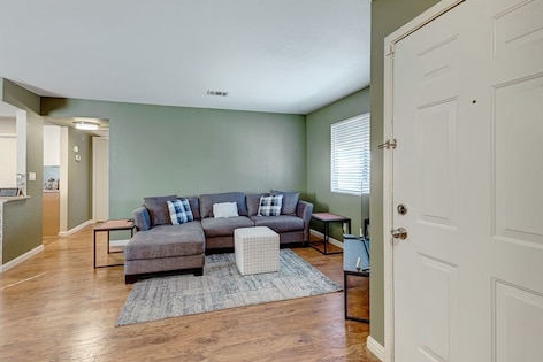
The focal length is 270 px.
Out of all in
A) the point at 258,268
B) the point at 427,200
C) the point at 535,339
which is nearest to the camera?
the point at 535,339

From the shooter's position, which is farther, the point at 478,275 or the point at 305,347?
the point at 305,347

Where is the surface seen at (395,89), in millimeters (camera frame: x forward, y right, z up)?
(1741, 771, 581)

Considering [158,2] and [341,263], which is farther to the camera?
[341,263]

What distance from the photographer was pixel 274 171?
557cm

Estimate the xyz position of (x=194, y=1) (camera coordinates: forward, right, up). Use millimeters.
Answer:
(1903, -558, 1298)

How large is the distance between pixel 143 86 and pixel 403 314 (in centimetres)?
396

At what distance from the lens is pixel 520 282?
1165 millimetres

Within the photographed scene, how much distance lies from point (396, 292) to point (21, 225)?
4.75 metres

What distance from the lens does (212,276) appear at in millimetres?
3308

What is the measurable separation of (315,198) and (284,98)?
6.83ft

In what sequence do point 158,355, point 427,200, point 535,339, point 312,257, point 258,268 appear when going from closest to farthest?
point 535,339, point 427,200, point 158,355, point 258,268, point 312,257

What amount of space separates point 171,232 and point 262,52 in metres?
2.49

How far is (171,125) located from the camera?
485cm

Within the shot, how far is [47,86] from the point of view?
364 cm

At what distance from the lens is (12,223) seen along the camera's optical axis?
137 inches

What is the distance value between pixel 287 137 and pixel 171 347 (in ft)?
14.4

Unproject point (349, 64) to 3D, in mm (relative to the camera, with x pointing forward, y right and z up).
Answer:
(3149, 881, 1340)

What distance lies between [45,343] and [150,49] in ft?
8.74

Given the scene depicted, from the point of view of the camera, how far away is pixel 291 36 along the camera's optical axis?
2.45m

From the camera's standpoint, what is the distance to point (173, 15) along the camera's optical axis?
206cm

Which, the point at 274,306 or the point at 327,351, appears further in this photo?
the point at 274,306

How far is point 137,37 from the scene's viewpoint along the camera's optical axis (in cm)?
237
